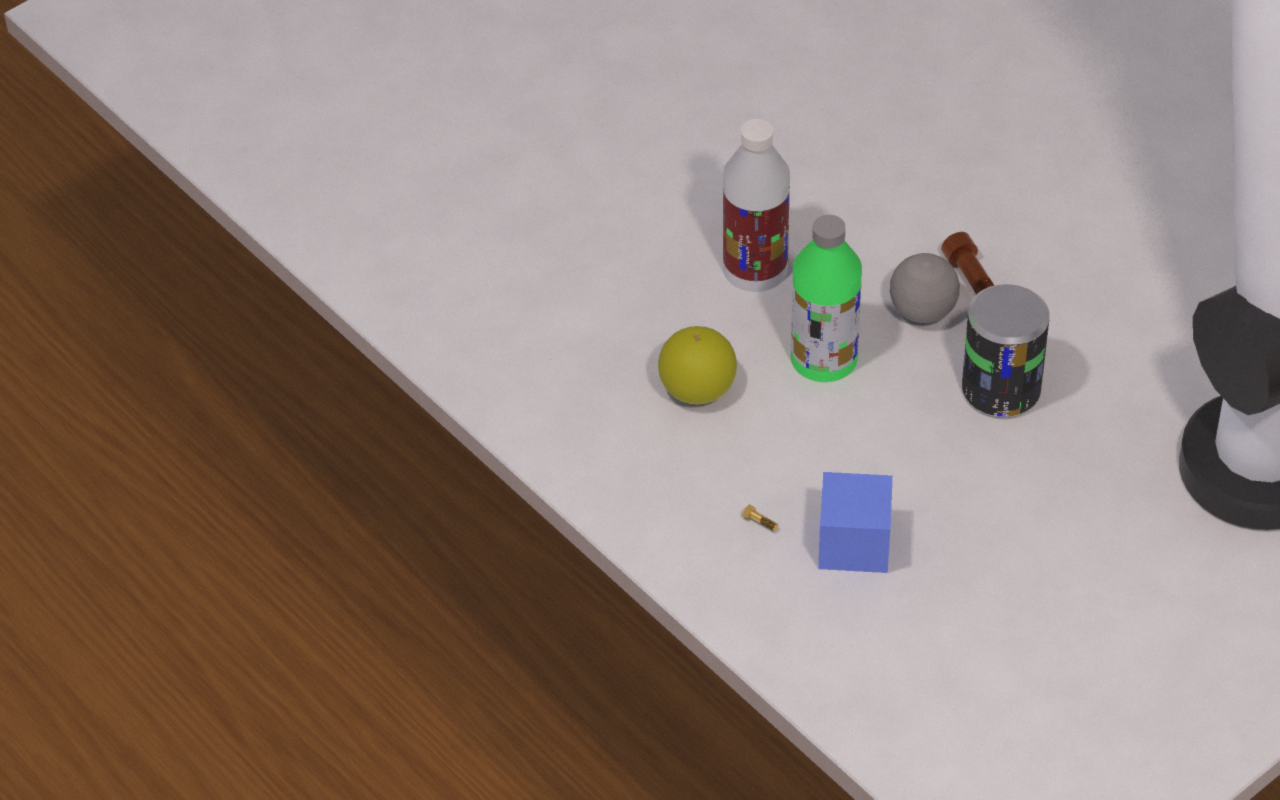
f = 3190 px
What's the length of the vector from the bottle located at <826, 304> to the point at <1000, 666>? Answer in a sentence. The estimated distance from the point at <1000, 666> to the bottle located at <826, 304> is 0.4 m.
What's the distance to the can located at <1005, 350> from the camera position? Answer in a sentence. The distance from the camera to the can located at <1005, 350> comes out to 2.9 m.
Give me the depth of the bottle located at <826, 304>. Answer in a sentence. Seen from the camera, the bottle located at <826, 304> lies at a depth of 2.9 m.
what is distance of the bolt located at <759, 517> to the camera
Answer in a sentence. From the lens, the bolt located at <759, 517> is about 2.9 m away.
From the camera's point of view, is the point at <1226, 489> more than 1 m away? Yes
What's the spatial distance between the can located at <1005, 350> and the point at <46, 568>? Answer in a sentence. The vector from the can located at <1005, 350> to the point at <46, 568> has a length of 1.3 m.
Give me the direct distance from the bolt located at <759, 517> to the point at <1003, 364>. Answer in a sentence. The real-world distance between the bolt located at <759, 517> and the point at <1003, 364> is approximately 0.3 m.
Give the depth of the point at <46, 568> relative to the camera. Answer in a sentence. The point at <46, 568> appears at a camera distance of 3.7 m.
